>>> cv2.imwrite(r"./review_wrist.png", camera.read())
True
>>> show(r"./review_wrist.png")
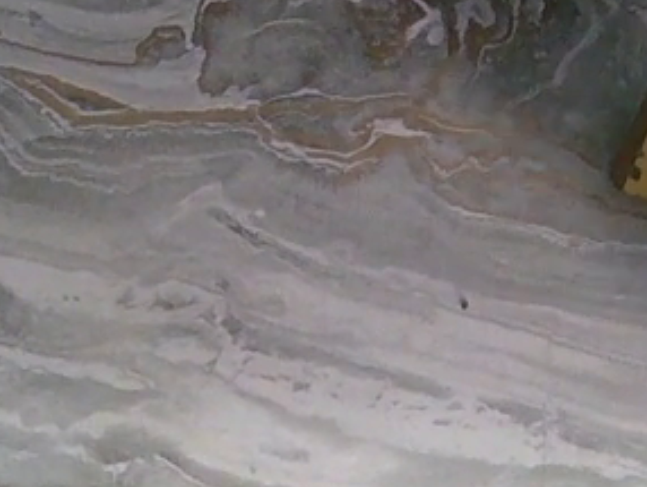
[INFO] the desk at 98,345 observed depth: 154 millimeters
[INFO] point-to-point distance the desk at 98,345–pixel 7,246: 23 millimeters
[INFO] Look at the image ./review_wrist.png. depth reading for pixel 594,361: 175 millimeters
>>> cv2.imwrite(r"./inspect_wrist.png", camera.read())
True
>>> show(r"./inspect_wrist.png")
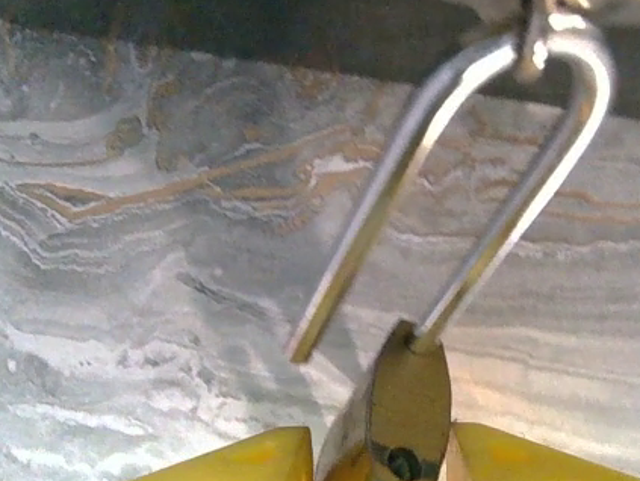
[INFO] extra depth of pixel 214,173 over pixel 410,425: 40 millimeters
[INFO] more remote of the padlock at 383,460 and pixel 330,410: Pixel 330,410
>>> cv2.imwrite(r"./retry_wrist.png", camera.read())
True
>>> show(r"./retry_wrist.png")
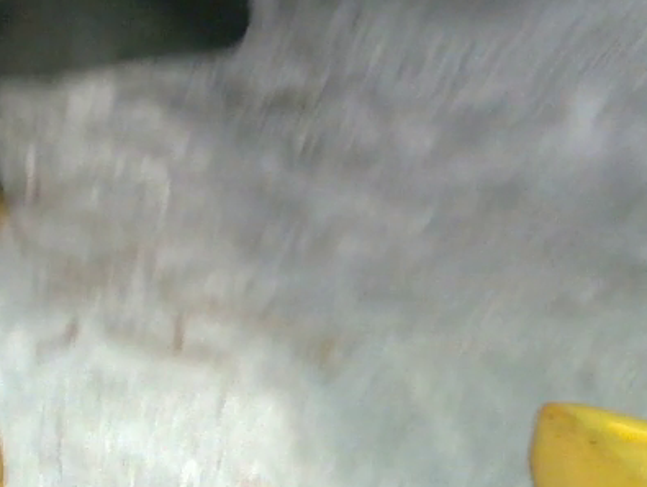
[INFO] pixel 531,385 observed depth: 179 millimeters
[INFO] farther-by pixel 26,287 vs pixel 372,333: 46 millimeters
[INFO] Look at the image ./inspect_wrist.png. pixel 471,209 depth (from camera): 108 millimeters
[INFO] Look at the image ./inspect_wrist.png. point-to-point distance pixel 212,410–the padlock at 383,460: 54 millimeters
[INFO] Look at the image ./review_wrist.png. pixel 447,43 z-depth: 181 millimeters
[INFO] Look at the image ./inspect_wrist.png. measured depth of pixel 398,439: 80 millimeters
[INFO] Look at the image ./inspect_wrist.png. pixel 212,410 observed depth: 123 millimeters
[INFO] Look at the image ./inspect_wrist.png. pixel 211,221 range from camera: 122 millimeters
